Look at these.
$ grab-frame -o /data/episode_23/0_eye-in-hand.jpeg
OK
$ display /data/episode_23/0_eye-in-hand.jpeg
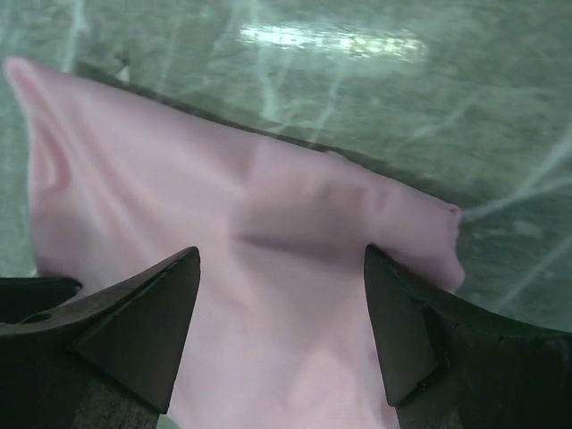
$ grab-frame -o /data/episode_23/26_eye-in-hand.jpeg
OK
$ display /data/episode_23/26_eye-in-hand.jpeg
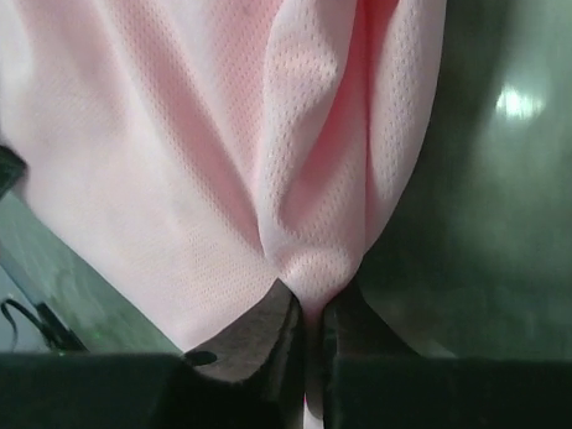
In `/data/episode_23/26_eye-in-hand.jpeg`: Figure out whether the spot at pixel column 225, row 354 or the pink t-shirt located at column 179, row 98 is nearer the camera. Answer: the spot at pixel column 225, row 354
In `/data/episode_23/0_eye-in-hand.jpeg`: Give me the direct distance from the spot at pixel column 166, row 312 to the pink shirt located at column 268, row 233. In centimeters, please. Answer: roughly 5.9 cm
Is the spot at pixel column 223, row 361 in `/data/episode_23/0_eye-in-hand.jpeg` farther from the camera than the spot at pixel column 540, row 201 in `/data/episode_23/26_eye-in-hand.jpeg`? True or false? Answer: true
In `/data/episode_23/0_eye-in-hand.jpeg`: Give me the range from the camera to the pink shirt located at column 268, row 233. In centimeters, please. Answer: roughly 15.8 cm
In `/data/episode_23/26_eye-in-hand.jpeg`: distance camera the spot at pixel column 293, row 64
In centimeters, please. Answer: roughly 9.6 cm
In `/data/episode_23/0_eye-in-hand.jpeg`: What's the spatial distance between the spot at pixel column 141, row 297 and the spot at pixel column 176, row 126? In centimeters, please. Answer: roughly 9.4 cm
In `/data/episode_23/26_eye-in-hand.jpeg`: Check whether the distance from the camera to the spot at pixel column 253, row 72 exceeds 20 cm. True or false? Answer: false
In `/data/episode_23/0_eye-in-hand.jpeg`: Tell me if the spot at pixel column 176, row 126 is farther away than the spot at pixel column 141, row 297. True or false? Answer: true
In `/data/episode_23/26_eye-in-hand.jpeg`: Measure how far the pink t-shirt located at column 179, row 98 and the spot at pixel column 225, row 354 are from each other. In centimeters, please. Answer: roughly 8.2 cm
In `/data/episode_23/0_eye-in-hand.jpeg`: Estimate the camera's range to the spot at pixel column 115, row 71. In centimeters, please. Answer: roughly 19.1 cm
